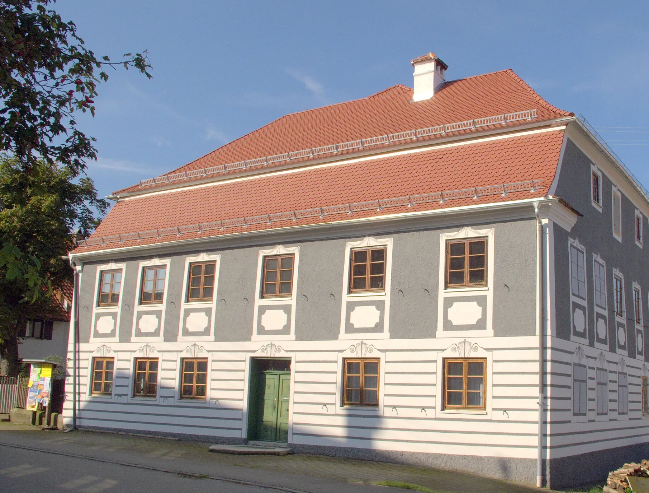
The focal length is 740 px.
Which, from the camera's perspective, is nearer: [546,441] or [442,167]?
[546,441]

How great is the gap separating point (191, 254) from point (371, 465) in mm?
8882

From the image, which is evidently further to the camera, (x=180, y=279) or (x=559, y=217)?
(x=180, y=279)

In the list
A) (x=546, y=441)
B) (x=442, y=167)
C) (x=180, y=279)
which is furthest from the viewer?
(x=180, y=279)

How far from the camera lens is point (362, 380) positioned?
1848cm

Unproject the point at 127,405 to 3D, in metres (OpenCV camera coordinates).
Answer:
(-6.04, 4.86, 22.66)

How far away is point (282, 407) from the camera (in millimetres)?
20168

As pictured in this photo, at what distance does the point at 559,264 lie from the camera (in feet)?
56.1

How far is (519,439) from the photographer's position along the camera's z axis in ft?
51.7

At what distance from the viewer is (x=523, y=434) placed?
1574cm

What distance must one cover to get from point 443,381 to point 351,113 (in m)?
11.3

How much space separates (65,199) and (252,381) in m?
18.5

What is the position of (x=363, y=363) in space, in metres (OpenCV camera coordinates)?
(0.97, 2.94, 18.57)

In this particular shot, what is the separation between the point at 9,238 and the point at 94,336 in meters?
17.6

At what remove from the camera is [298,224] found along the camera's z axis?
792 inches

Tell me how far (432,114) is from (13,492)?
609 inches

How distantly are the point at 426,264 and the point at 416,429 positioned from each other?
391 centimetres

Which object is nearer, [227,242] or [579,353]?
[579,353]

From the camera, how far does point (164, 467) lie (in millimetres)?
14581

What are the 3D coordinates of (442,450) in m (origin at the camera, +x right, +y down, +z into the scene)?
(2.67, 4.60, 16.72)

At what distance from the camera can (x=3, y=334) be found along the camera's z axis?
32959mm

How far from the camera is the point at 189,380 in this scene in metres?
21.7

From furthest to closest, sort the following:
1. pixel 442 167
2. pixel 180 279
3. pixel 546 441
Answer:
pixel 180 279 > pixel 442 167 > pixel 546 441
